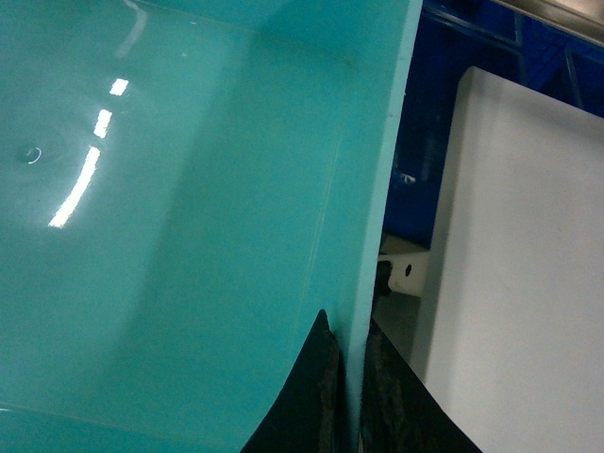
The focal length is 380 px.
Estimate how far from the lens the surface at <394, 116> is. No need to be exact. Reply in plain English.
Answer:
The distance from the camera to the surface at <394, 116> is 9 centimetres.
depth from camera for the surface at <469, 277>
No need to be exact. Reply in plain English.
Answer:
The camera sees the surface at <469, 277> at a depth of 29 centimetres.
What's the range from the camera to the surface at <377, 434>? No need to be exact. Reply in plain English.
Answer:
The surface at <377, 434> sits 8 centimetres from the camera.
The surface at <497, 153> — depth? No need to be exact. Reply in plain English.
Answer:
The estimated depth of the surface at <497, 153> from the camera is 34 centimetres.
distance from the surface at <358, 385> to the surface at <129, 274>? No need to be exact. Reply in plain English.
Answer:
The distance of the surface at <358, 385> from the surface at <129, 274> is about 13 centimetres.
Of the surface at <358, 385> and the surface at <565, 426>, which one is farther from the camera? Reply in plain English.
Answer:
For the surface at <565, 426> versus the surface at <358, 385>, the deeper object is the surface at <565, 426>.
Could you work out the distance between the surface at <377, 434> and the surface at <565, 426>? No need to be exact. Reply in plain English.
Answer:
Going straight from the surface at <377, 434> to the surface at <565, 426> covers 27 centimetres.
